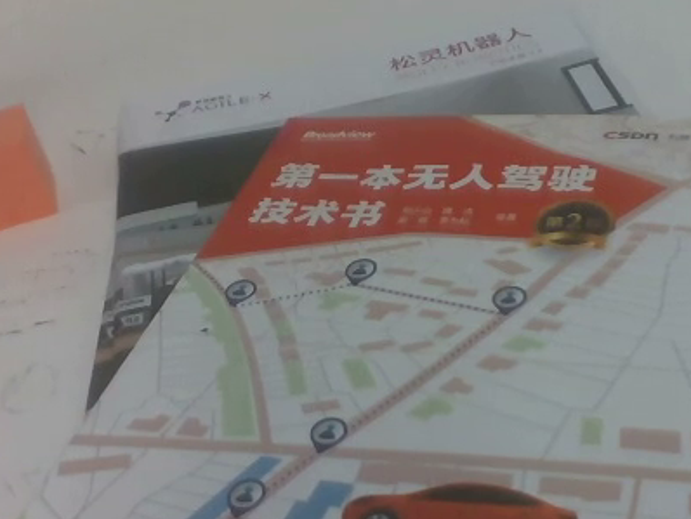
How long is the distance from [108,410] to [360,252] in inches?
3.69

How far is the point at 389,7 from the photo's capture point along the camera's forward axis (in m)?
0.510

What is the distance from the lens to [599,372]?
11.23 inches

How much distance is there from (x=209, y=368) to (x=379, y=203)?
0.287 ft

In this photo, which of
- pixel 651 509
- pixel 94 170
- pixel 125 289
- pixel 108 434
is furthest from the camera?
pixel 94 170

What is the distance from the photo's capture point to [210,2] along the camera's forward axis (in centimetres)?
55.8

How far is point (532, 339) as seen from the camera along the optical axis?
30.0cm

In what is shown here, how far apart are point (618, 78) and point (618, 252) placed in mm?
120

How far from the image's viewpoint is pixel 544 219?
1.118 feet

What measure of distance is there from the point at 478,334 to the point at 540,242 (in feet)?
0.149

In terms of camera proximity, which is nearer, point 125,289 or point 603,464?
point 603,464

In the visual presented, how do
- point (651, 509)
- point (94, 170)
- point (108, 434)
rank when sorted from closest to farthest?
1. point (651, 509)
2. point (108, 434)
3. point (94, 170)

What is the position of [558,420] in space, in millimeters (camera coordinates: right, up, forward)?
(56, -43, 274)

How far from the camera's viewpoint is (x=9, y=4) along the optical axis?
0.608 m

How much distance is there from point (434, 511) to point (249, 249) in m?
0.132

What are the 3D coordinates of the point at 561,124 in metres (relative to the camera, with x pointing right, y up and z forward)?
(0.080, 0.050, 0.389)

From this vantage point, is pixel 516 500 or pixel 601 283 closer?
pixel 516 500

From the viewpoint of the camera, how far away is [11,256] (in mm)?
400

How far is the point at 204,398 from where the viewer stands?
305mm

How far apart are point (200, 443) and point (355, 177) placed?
126 millimetres

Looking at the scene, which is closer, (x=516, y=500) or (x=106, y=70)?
(x=516, y=500)

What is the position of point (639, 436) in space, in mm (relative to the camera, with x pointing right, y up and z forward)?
(76, -46, 265)

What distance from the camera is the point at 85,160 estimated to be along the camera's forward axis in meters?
0.447
